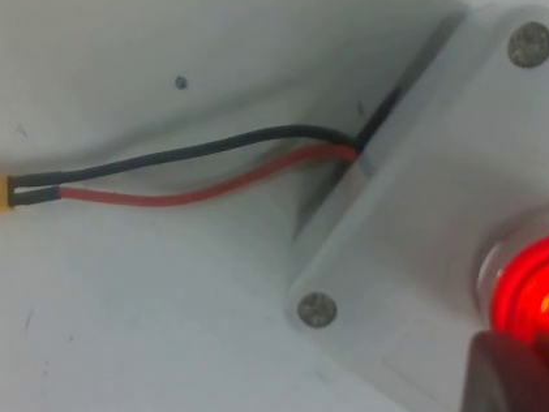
> For pixel x=134, y=399 and the grey box at x=424, y=184, which is farther from the camera?
pixel x=134, y=399
> I'm trying to figure out if pixel x=161, y=403 or pixel x=425, y=141 is closer to the camera. Which?
pixel x=425, y=141
> How far into the scene is pixel x=241, y=209, counting from the camera in cm? Round it.
22 centimetres
> What depth would a depth sensor at the camera report for pixel x=364, y=320 in cm? Round it.
15 centimetres
> 40 centimetres — is pixel x=137, y=114 closer than that to the camera?
yes
> What's the spatial distance between pixel x=161, y=403 and the grey box at x=424, y=184 in cm? Round it.
13 centimetres
